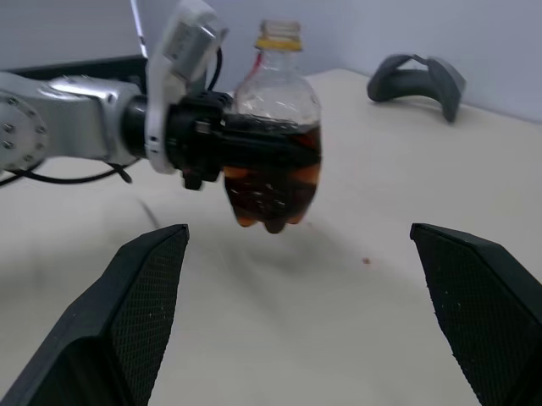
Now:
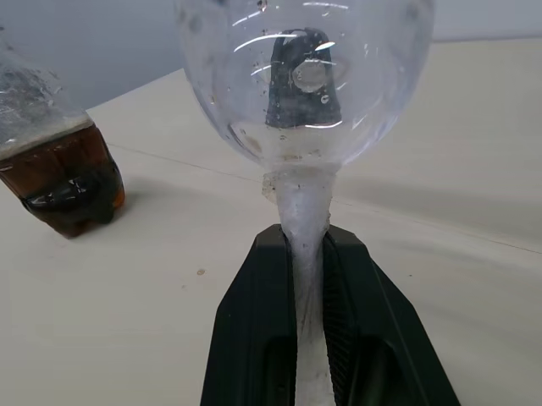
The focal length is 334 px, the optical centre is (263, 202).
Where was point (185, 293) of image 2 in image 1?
hidden
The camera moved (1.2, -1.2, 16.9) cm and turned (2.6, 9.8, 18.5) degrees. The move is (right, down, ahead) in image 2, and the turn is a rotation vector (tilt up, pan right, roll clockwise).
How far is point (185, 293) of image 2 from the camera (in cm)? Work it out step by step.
Same point in image 1: hidden, so can't triangulate
Estimated depth ≈ 18.0 cm
